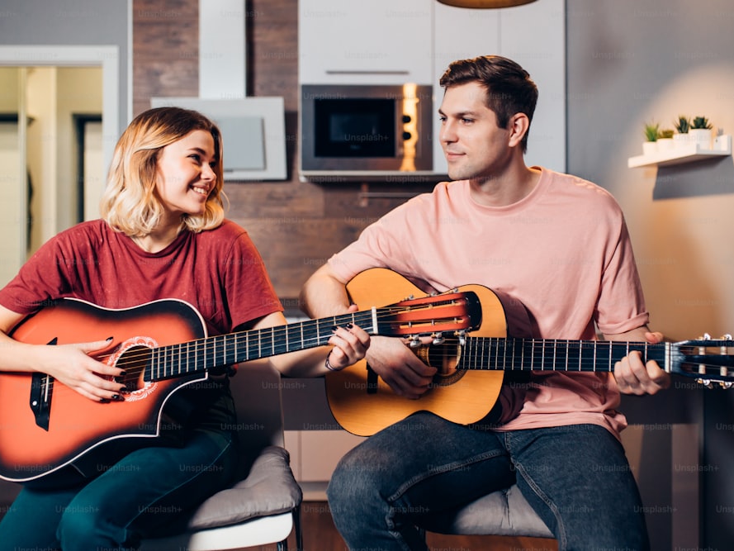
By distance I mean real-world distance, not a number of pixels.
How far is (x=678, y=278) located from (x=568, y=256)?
831mm

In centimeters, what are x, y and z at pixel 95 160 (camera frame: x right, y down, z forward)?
(-234, -99, 588)

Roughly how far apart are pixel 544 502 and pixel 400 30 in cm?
249

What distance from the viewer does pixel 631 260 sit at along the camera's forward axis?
1.52 meters

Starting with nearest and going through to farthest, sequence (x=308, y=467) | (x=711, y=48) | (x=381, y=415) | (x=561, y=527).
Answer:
(x=561, y=527), (x=381, y=415), (x=711, y=48), (x=308, y=467)

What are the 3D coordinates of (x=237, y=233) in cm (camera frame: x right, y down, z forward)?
(-30, -10, 161)

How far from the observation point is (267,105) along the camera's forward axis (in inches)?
129

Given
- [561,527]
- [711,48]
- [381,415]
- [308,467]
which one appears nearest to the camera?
[561,527]

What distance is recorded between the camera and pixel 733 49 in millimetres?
1827

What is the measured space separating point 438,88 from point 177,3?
1.40m

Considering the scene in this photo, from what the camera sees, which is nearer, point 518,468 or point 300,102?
point 518,468

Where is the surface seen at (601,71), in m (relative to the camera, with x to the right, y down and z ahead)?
(0.98, -0.85, 2.85)

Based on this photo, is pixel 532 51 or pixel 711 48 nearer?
pixel 711 48

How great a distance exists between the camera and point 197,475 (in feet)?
4.24

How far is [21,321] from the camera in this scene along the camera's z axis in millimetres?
1501

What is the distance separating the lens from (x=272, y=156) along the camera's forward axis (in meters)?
3.41

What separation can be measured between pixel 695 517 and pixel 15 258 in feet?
15.5

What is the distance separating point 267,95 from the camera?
3.49m

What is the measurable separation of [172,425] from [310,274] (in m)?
2.30

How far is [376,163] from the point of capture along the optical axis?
3.19 meters

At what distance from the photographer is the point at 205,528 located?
4.19 ft

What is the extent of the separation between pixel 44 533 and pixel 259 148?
2343 millimetres

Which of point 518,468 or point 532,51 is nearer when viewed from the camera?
point 518,468
